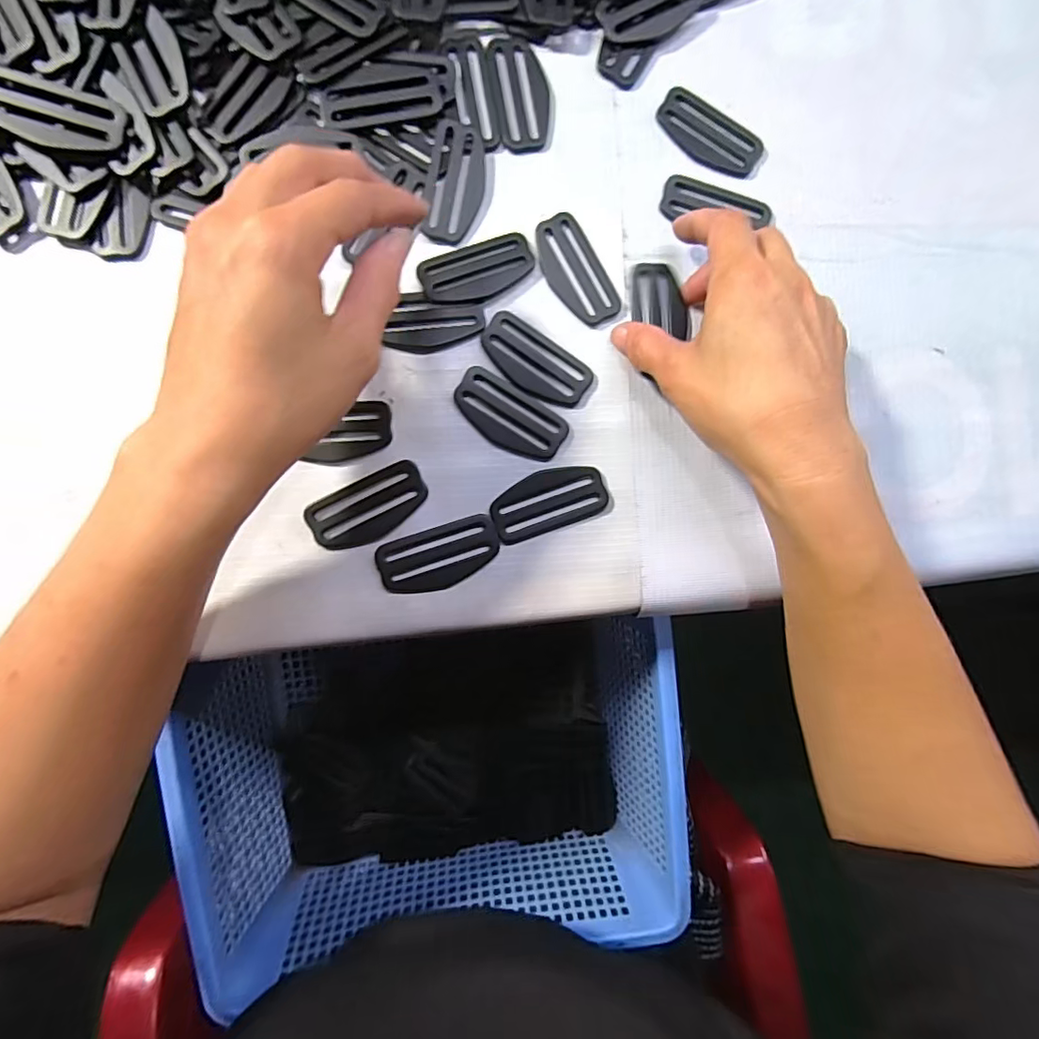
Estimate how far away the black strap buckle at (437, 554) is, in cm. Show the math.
Endpoints: (380, 578), (500, 540)
Real size ≈ 6.3 cm
Size in pixels = √((500 - 380)² + (578 - 540)²) = 126 px
Focal length ≈ 540 px
Distance = focal length × real size / size in pixels = 540 × 6.3 / 126 = 27.0 cm
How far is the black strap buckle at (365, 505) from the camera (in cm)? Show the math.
Endpoints: (313, 536), (424, 481)
Real size ≈ 6.1 cm
Size in pixels = √((424 - 313)² + (536 - 481)²) = 124 px
Distance = focal length × real size / size in pixels = 540 × 6.1 / 124 = 26.6 cm
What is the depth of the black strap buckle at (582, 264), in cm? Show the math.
Endpoints: (545, 220), (603, 324)
Real size ≈ 6.2 cm
Size in pixels = √((603 - 545)² + (324 - 220)²) = 119 px
Distance = focal length × real size / size in pixels = 540 × 6.2 / 119 = 28.1 cm
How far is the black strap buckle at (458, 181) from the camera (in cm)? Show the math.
Endpoints: (467, 125), (443, 244)
Real size ≈ 6.2 cm
Size in pixels = √((467 - 443)² + (244 - 125)²) = 121 px
Distance = focal length × real size / size in pixels = 540 × 6.2 / 121 = 27.7 cm
